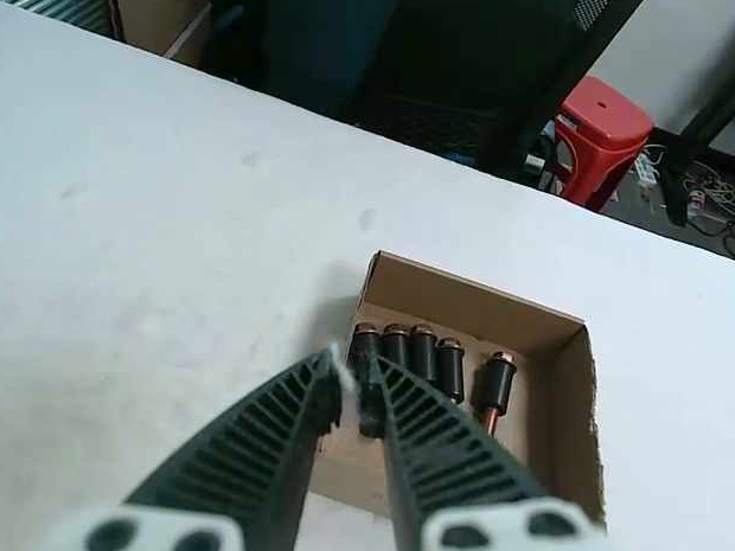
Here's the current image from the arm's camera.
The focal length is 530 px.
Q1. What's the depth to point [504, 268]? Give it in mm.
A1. 451mm

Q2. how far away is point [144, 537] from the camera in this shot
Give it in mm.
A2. 72mm

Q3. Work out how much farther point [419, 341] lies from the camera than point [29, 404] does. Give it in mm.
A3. 78mm

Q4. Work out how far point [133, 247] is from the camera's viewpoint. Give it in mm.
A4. 375mm

